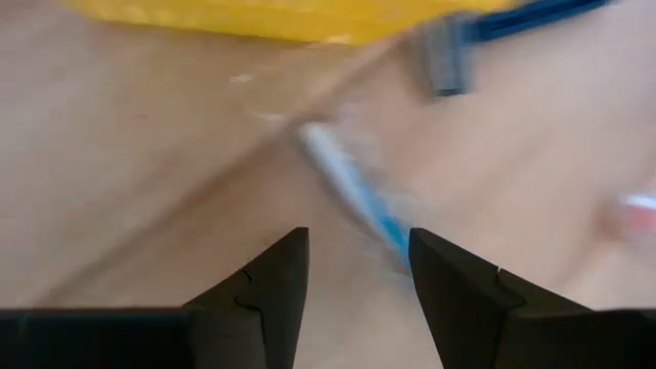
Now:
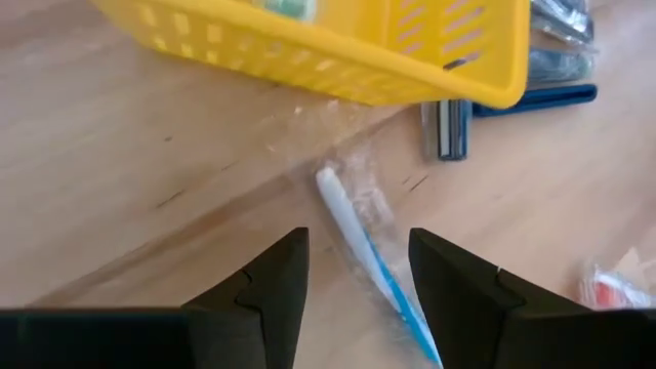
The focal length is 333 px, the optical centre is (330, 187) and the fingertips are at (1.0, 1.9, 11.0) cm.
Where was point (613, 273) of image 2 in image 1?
[646, 197]
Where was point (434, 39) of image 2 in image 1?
out of view
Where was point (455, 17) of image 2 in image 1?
out of view
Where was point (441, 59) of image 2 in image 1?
out of view
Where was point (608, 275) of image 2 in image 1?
[639, 199]
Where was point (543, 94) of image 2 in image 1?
[551, 5]
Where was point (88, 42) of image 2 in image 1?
[30, 21]
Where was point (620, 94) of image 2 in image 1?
out of view
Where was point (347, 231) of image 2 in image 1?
[343, 189]
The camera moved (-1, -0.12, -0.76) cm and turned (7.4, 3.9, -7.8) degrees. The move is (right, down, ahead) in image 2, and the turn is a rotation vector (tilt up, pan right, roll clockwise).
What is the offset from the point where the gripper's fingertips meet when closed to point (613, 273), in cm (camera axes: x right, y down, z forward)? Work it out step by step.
In image 1: (646, 197)
Lens distortion: small
With the camera's turn undone = (646, 197) rotated by (-7.4, -3.9, 7.8) degrees = (604, 278)
Parallax in x = 604 - 613 = -9 px, too small to triangulate
Depth by eye ≈ 18.8 cm
Right of the camera ≈ 16.2 cm
Down from the camera ≈ 4.9 cm
Offset = (right, down, depth) - fingertips = (16.2, 4.9, 18.8) - (1.0, 1.9, 11.0) = (15.2, 3.0, 7.8) cm
Between the fingers? no
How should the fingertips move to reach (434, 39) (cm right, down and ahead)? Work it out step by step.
In image 1: out of view, so can't triangulate
Depth by eye ≈ 10.9 cm
Right of the camera = (x - centre x) · depth / focal length = (434 - 330) · 10.9 / 333 = 3.4 cm
Down from the camera = (y - centre y) · depth / focal length = (39 - 187) · 10.9 / 333 = -4.8 cm
Offset = (right, down, depth) - fingertips = (3.4, -4.8, 10.9) - (1.0, 1.9, 11.0) = (2.4, -6.7, -0.1) cm
Between the fingers? no
